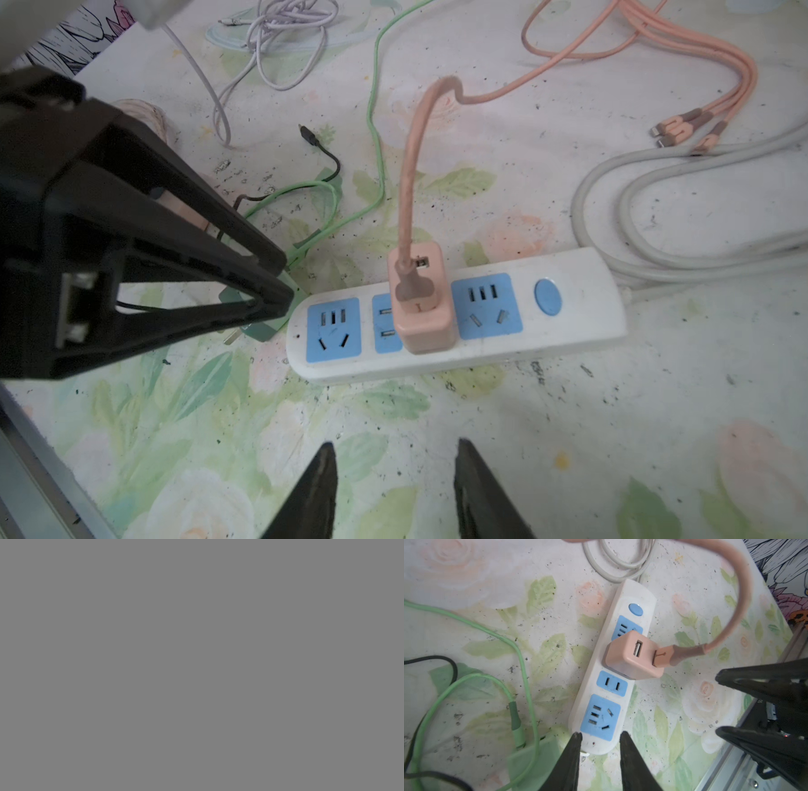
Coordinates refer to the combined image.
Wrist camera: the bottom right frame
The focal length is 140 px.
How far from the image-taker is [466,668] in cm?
13.4

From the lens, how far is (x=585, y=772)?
0.153 meters

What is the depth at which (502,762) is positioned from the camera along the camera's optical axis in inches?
5.21

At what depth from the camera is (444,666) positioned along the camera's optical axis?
12.9cm

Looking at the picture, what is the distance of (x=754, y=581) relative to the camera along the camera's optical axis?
339 mm

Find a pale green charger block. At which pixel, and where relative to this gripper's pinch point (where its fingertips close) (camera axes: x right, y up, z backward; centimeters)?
(546,749), offset (-4.7, -2.2, -3.0)

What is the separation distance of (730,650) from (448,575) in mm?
423

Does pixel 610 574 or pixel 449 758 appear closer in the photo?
pixel 449 758

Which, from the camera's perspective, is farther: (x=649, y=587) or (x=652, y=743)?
(x=649, y=587)

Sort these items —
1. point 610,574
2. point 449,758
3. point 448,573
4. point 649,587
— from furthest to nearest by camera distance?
point 649,587 > point 610,574 > point 448,573 > point 449,758

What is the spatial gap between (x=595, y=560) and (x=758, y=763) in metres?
0.399

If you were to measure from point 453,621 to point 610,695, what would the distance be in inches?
6.58

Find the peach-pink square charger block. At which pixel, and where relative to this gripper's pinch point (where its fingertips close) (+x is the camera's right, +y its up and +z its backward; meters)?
(624, 657), offset (0.018, 0.053, -0.013)

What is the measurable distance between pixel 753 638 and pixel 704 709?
8.29 inches

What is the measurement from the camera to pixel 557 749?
0.129m

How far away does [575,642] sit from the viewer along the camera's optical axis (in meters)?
0.173

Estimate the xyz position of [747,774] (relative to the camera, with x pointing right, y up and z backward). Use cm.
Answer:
(23.4, -17.2, -22.8)

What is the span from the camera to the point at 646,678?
12.3cm

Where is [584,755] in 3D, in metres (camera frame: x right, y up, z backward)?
(-0.019, -0.098, -0.155)
